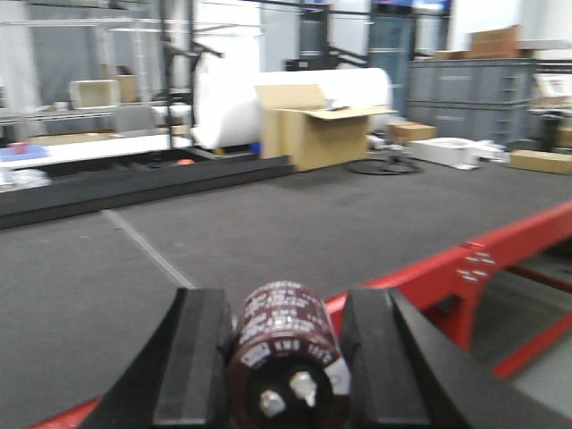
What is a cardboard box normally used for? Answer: It is normally used for storing, packing or shipping things.
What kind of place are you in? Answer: I'm indoors, in what looks like a workshop or lab with a large dark work surface.
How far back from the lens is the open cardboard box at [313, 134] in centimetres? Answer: 164.4 centimetres
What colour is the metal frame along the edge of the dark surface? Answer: The frame is red.
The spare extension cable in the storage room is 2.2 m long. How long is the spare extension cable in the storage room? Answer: The spare extension cable is 2.2 m long.
